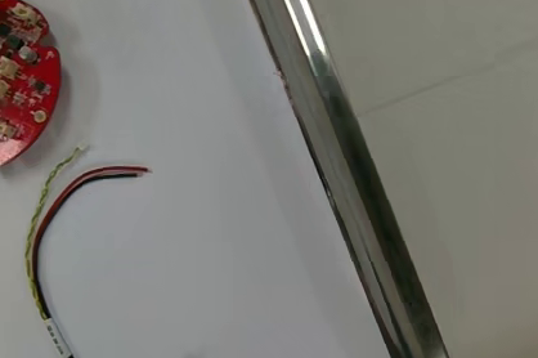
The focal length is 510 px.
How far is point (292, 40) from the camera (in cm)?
24.3
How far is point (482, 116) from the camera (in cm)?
27.6
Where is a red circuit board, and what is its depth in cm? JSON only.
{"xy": [28, 79], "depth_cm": 24.8}
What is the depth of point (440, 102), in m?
0.27
